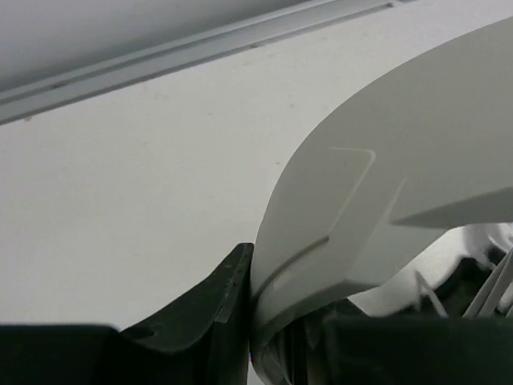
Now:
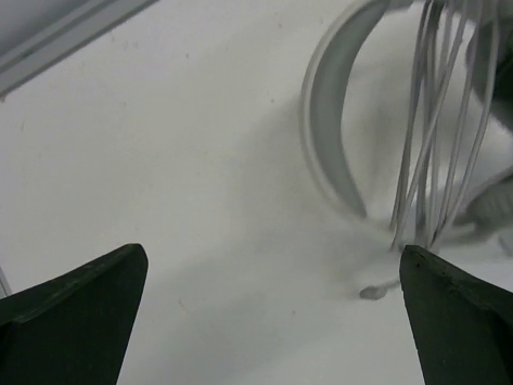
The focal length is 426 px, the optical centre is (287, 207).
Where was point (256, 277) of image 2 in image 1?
hidden
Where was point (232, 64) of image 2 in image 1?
[248, 128]
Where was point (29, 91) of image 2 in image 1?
[56, 116]
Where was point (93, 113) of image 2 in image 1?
[115, 145]
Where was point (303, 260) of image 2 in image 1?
hidden
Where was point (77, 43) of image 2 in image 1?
[111, 86]
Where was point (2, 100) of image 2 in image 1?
[27, 119]
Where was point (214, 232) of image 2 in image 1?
[209, 267]
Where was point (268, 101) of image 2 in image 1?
[274, 162]
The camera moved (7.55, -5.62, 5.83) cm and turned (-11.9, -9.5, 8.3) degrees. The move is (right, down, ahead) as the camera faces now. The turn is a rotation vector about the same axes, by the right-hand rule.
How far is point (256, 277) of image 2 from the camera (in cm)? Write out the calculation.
In image 1: hidden, so can't triangulate
Estimated depth: about 45.1 cm
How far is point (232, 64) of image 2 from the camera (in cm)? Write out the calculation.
In image 1: (248, 128)
Lens distortion: small
Without the rotation = (248, 128) rotated by (11.9, 9.5, -8.3) degrees = (300, 34)
Disparity in x = 300 - 232 = 68 px
Pixels from centre = 300 - 287 = 13 px
Depth = (focal length * move right - pixels from centre * move ahead) / disparity = (426 * 7.55 - 13 * 5.83) / 68 = (3216.3 - 75.79) / 68 = 3140.51 / 68 = 46.2 cm
